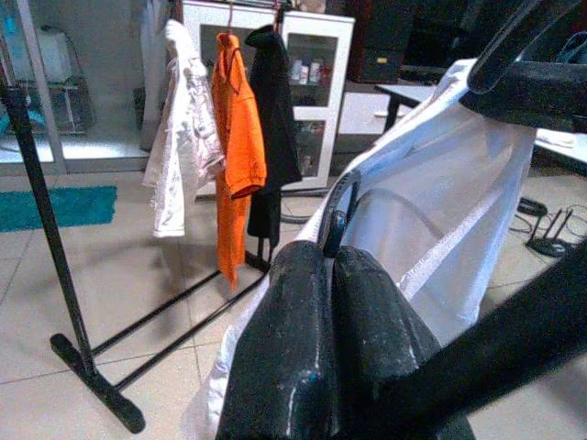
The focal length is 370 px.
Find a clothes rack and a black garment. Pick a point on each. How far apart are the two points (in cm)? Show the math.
Clothes rack: pixel (80, 359), depth: about 95.1 cm
Black garment: pixel (270, 82), depth: about 97.2 cm
Offset in the image plane: about 88.0 cm
Depth offset = 97.2 - 95.1 = 2.1 cm
Distance = sqrt(offset in the image plane^2 + depth offset^2) = sqrt(88.0^2 + 2.1^2) = 88.0 cm
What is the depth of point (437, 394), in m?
0.060
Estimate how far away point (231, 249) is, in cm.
105.1
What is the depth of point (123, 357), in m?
0.997
